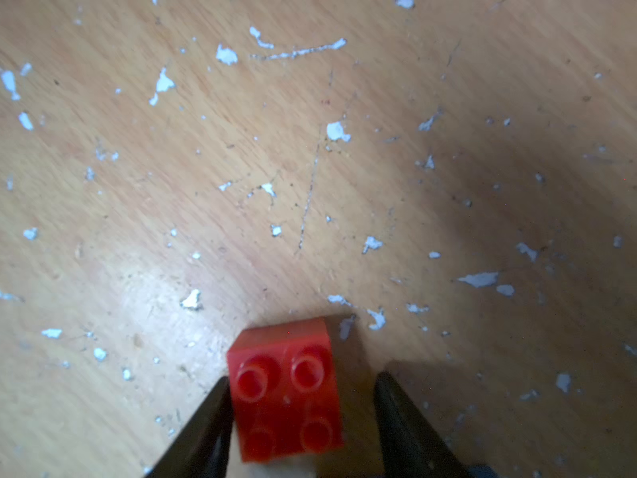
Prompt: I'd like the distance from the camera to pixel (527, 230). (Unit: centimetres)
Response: Around 10.5 centimetres.

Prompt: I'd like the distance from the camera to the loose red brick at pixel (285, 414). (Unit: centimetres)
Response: Around 7.7 centimetres.

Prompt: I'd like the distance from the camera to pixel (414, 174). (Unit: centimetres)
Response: Around 10.3 centimetres.

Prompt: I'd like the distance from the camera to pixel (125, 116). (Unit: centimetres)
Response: Around 9.5 centimetres.

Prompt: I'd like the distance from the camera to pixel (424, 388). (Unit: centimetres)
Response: Around 10.1 centimetres.

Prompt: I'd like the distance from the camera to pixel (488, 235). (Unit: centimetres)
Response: Around 10.4 centimetres.

